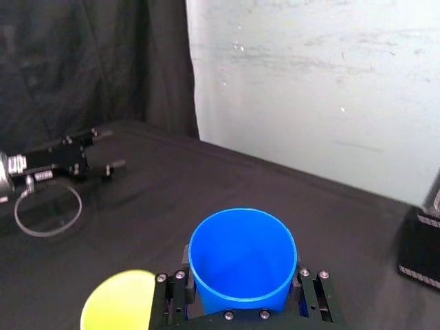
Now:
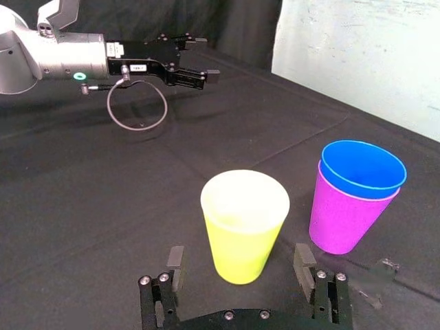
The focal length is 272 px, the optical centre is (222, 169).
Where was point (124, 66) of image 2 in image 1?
[28, 177]
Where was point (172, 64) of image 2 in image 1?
[76, 166]
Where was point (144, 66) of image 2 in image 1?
[50, 172]
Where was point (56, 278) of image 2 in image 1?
out of view
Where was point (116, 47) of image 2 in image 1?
[18, 161]
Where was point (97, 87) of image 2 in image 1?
[6, 199]
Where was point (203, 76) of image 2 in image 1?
[108, 171]
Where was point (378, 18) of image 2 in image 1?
[274, 76]
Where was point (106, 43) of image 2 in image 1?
[7, 160]
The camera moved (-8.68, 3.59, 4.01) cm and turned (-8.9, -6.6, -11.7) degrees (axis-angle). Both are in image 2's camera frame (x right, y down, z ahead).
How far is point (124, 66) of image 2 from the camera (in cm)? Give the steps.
Match in image 1: (28, 177)
Lens distortion: small
Corrected for the turn = (28, 177) rotated by (8.9, 6.6, 11.7) degrees = (75, 101)
Parallax in x = 75 − 124 = -49 px
Pixels from centre = 75 − 222 = -147 px
Depth = (focal length × move right − pixels from centre × move ahead) ÷ parallax = (272 × (-8.68) − (-147) × 4.01) ÷ (-49) = (-2360.96 − (-589.47)) ÷ (-49) = -1771.49 ÷ (-49) = 36.2 cm
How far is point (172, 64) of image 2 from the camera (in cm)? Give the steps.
Match in image 1: (76, 166)
Lens distortion: small
Corrected for the turn = (76, 166) rotated by (8.9, 6.6, 11.7) degrees = (119, 99)
Parallax in x = 119 − 172 = -53 px
Pixels from centre = 119 − 222 = -103 px
Depth = (focal length × move right − pixels from centre × move ahead) ÷ parallax = (272 × (-8.68) − (-103) × 4.01) ÷ (-53) = (-2360.96 − (-413.03)) ÷ (-53) = -1947.93 ÷ (-53) = 36.8 cm
